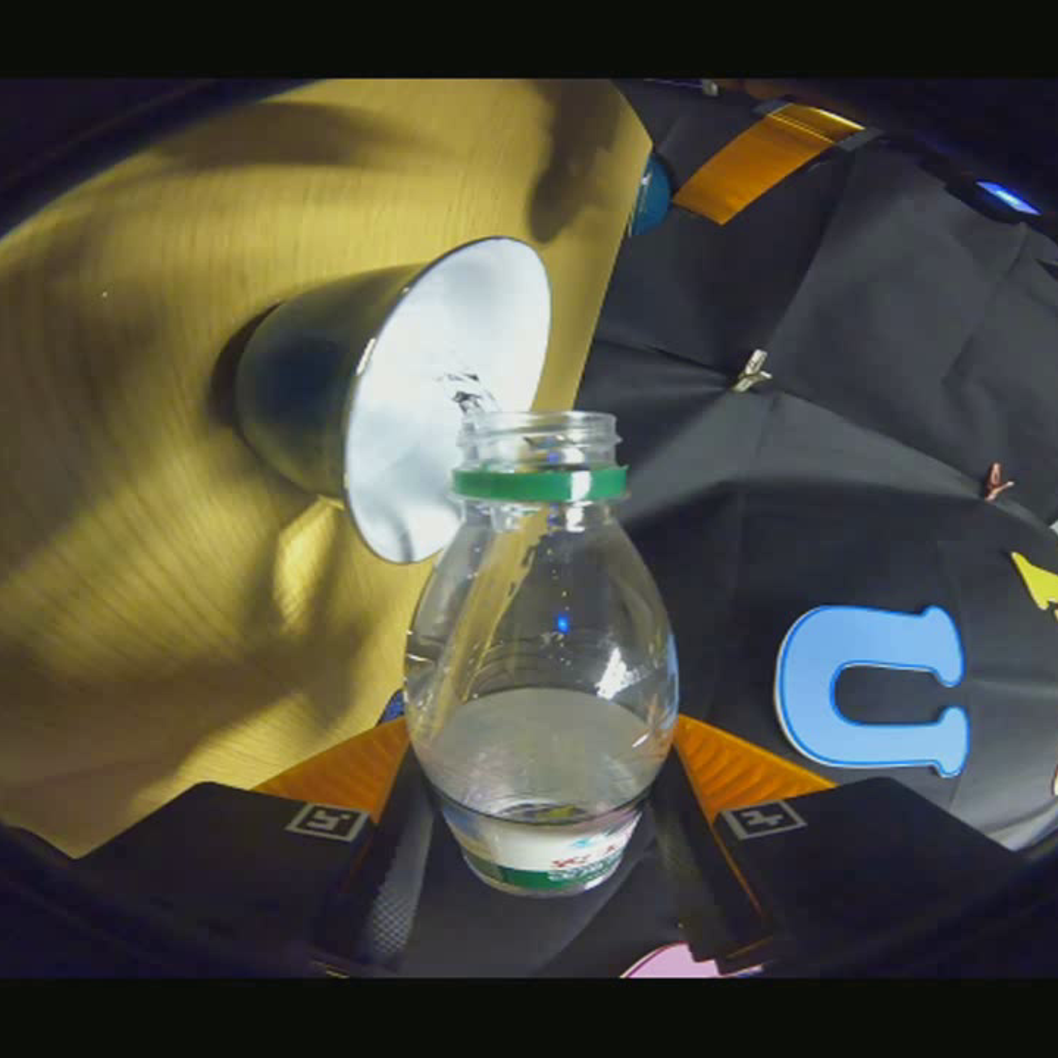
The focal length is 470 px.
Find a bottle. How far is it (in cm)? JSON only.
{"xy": [541, 644], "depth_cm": 8.7}
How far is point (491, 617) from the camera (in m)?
0.089
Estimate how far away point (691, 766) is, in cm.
9.6
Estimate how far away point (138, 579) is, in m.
0.071
